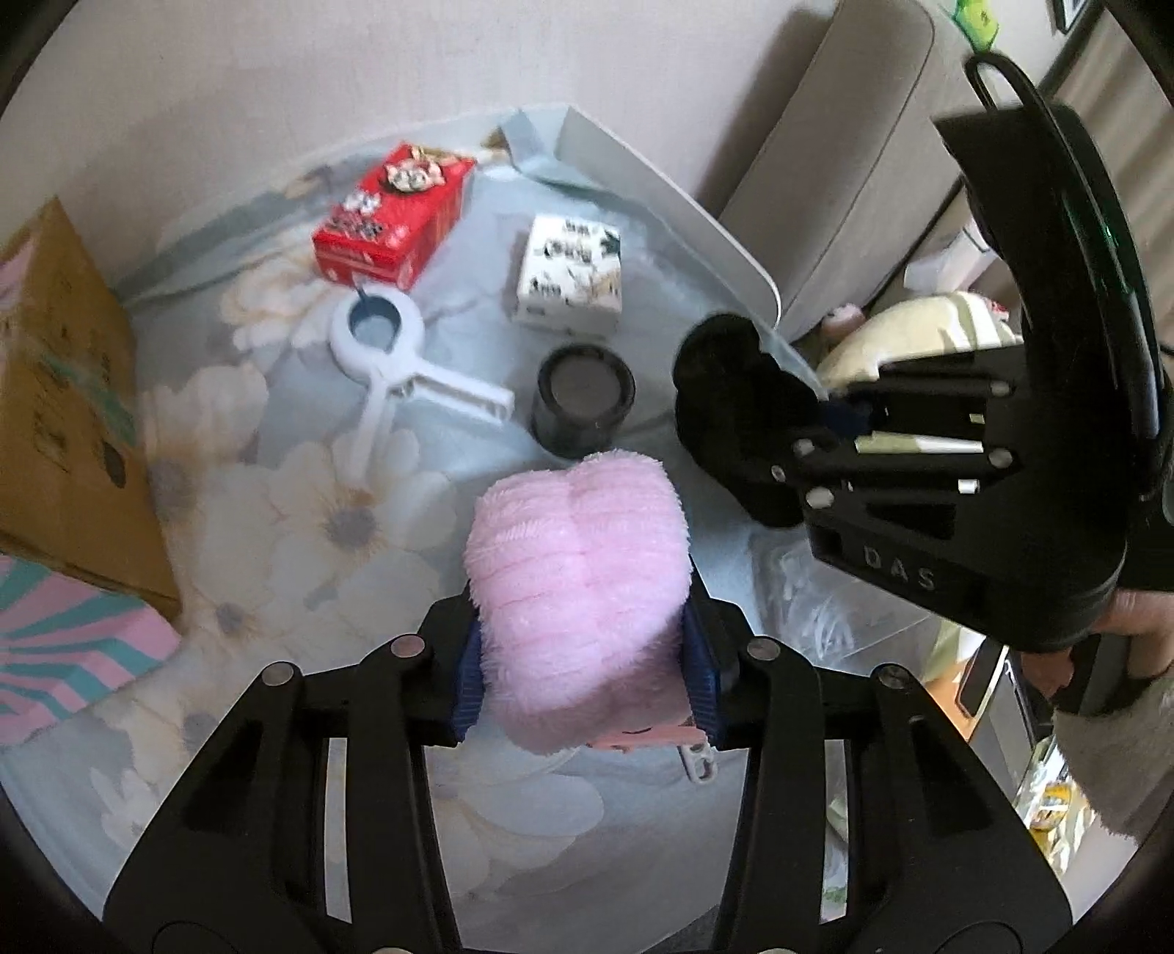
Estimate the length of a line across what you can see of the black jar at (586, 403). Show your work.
Physical size: about 3.6 cm
Edges: (537, 393), (629, 412)
Size in the image = sqrt((629 - 537)^2 + (412 - 393)^2) = 94 px
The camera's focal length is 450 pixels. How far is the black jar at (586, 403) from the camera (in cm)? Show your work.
Distance from the camera = focal length * physical size / size in the image = 450 * 3.6 / 94 = 17.2 cm
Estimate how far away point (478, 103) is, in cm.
22.7
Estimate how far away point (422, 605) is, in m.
0.15
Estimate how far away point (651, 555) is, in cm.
9.9
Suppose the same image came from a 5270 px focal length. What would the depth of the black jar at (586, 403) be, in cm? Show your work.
Distance from the camera = focal length * physical size / size in the image = 5270 * 3.6 / 94 = 201.8 cm
